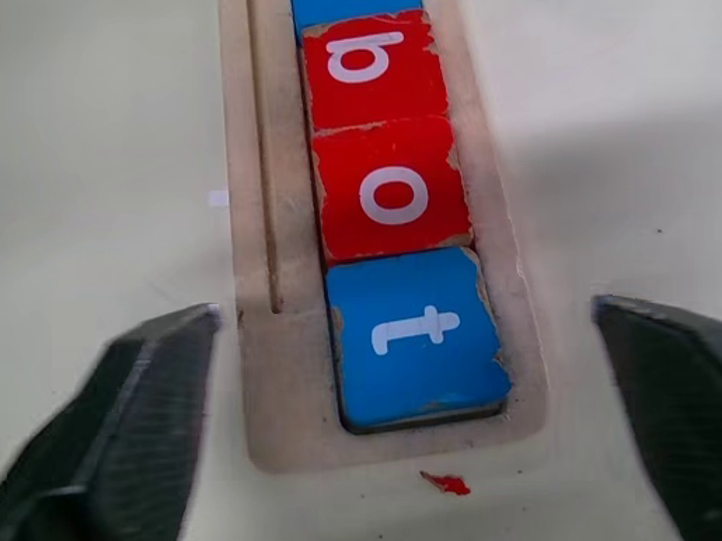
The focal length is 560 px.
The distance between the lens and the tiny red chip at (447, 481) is 10.4 centimeters.
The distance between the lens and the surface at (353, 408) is 10.2 centimeters.
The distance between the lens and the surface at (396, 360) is 10.4 centimeters.
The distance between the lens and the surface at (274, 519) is 10.2 centimeters.
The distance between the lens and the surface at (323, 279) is 11.6 centimeters.
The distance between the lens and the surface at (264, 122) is 13.1 centimeters.
